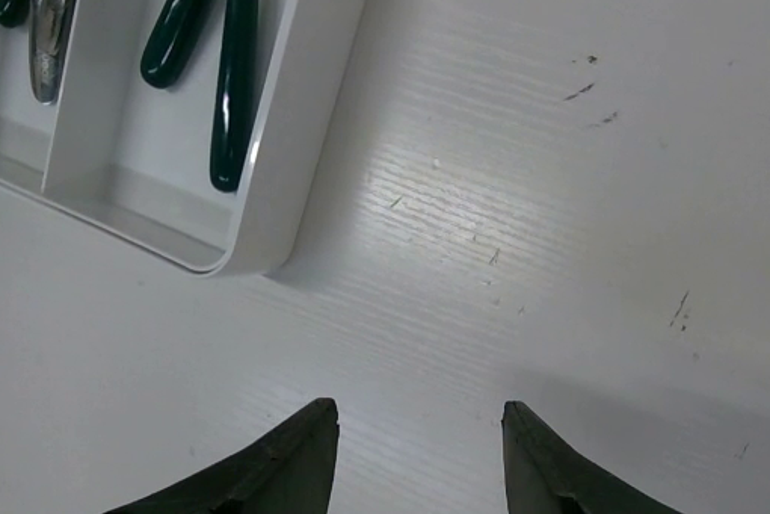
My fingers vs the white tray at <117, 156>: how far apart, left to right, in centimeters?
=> Left: 14.8 cm.
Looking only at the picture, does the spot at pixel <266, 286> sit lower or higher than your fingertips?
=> Higher.
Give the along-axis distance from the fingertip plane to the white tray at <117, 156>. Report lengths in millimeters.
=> 162 mm.
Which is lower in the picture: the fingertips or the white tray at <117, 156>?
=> The fingertips.
